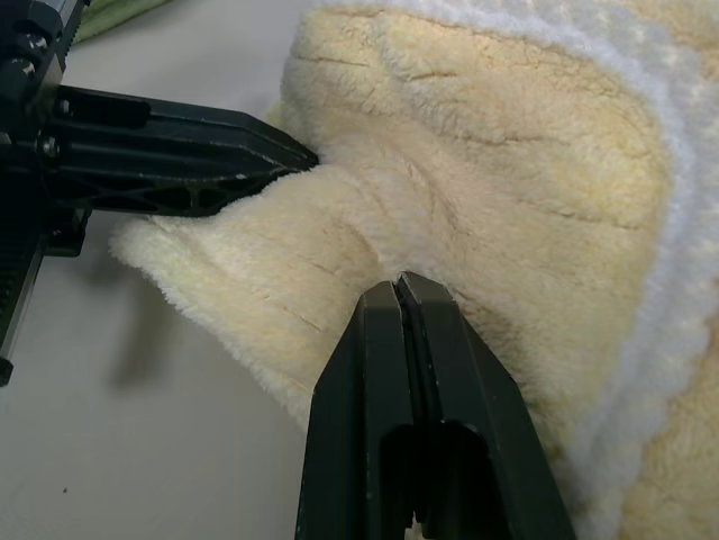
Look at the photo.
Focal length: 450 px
Need depth of the spot at (516,288) from the camera. Reply in plain English.
0.084m from the camera.

depth of the spot at (296,88)
Reply in plain English.
Maybe 0.124m.

Let me know the depth of the spot at (520,45). Reply in plain English.
Looks like 0.085m.

Does the spot at (267,362) sit beyond the 0.042m mark from the camera? (Y/N)
Y

Tell me the distance from the camera to the spot at (621,91). Reply in plain English.
The spot at (621,91) sits about 0.075m away.

